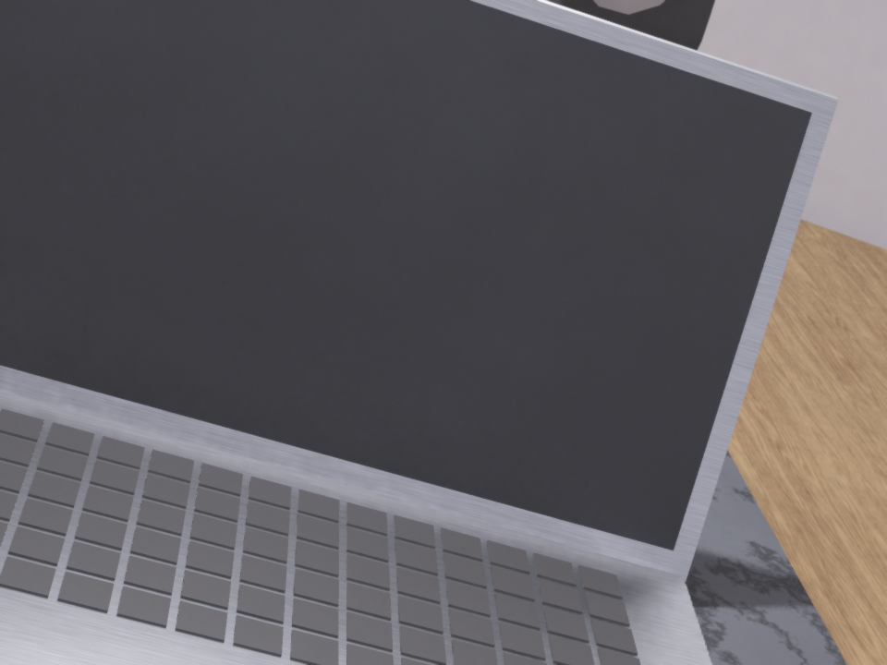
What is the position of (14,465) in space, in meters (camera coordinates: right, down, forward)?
(-0.150, 0.047, 0.606)

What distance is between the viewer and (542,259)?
2.225 feet

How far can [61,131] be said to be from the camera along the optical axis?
0.645m

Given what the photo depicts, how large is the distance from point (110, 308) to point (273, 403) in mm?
71

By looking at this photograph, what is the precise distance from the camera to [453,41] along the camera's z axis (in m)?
0.663

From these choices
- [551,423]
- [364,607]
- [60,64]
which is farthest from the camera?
[551,423]

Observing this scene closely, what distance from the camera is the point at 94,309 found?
25.77 inches

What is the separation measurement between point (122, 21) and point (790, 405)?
262.3 centimetres

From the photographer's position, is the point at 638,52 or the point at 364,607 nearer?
the point at 364,607

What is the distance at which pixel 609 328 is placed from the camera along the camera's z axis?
0.685m

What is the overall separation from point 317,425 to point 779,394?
8.496ft

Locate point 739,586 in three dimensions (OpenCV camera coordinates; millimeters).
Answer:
(126, 108, 739)

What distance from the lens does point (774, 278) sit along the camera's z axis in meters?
0.694

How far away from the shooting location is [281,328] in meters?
0.666

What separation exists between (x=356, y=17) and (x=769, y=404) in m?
2.545

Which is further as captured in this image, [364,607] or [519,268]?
[519,268]

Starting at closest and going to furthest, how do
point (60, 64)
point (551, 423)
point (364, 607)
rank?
point (364, 607), point (60, 64), point (551, 423)

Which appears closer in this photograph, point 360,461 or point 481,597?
point 481,597

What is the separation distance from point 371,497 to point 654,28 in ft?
1.204

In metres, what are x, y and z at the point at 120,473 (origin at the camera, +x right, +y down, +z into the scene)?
(-0.116, 0.051, 0.626)

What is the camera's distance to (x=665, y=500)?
2.286 ft

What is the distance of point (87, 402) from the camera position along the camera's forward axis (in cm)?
65.8

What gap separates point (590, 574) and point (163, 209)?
21.6 cm
